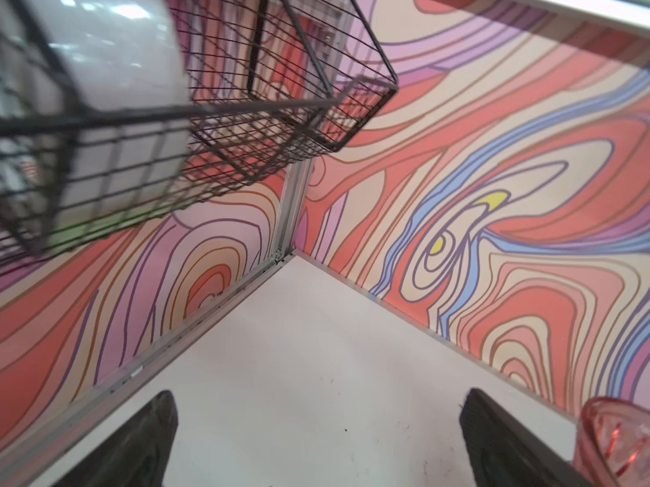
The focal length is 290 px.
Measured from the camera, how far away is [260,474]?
0.29m

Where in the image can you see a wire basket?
(283,135)

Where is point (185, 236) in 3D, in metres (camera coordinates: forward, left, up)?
(0.370, 0.179, 0.009)

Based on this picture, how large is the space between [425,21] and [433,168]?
187 mm

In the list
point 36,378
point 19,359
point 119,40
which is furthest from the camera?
point 36,378

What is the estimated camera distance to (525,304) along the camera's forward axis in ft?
1.54

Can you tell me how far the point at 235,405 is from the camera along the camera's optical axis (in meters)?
0.33

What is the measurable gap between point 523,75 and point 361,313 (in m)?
0.39

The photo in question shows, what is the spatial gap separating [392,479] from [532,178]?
401 mm

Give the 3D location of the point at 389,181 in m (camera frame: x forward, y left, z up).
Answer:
(0.496, -0.109, 0.099)

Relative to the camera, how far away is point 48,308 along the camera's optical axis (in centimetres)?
25.6

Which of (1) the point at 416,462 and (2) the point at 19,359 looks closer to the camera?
(2) the point at 19,359

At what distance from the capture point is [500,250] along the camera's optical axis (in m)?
0.46

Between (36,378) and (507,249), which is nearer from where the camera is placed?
(36,378)

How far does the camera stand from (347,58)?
1.494 ft

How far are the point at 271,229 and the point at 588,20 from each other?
507 millimetres

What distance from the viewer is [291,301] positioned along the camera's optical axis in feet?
1.58

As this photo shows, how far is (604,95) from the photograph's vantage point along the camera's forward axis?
35.3cm
